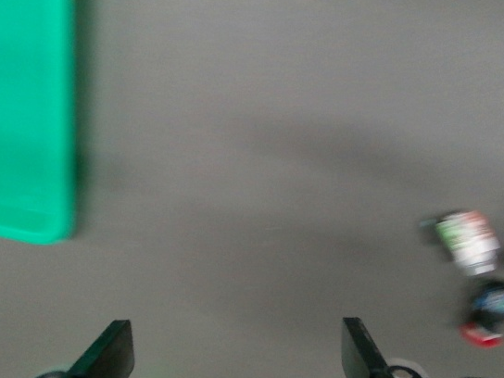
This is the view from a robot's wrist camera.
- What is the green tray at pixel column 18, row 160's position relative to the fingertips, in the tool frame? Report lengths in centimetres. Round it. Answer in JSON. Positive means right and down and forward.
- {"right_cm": -25, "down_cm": -9, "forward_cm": 22}
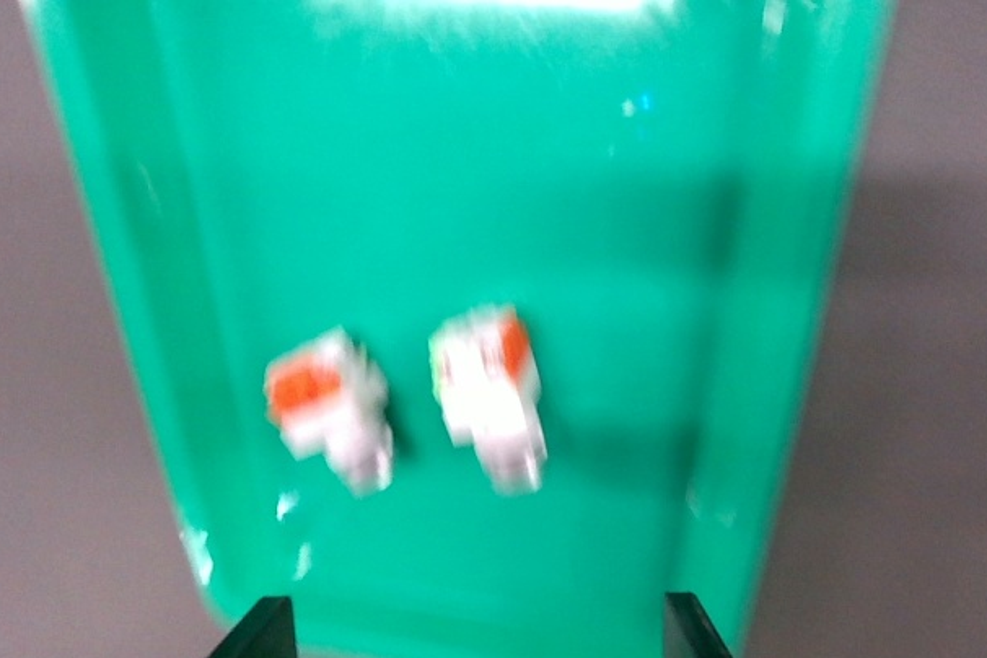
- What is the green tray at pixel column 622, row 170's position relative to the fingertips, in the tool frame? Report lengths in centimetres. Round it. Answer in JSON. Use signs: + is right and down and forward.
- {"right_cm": 5, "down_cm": -14, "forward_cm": 7}
